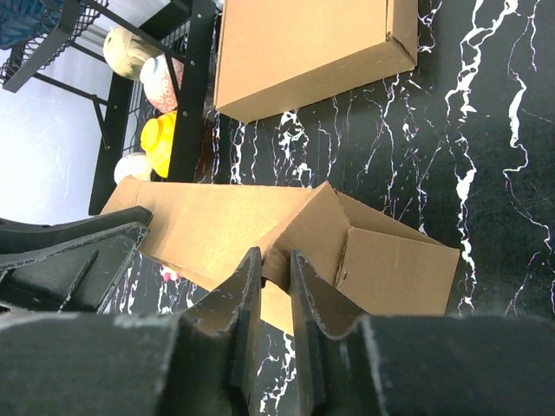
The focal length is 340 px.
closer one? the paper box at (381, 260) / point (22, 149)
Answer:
the paper box at (381, 260)
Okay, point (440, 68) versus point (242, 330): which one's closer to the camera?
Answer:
Point (242, 330) is closer to the camera.
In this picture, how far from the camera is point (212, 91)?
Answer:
I'd estimate 594 mm.
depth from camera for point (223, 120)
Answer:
Maybe 559 mm.
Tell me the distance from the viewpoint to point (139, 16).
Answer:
It's roughly 695 mm from the lens.
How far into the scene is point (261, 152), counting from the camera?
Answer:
It's roughly 485 mm from the lens.
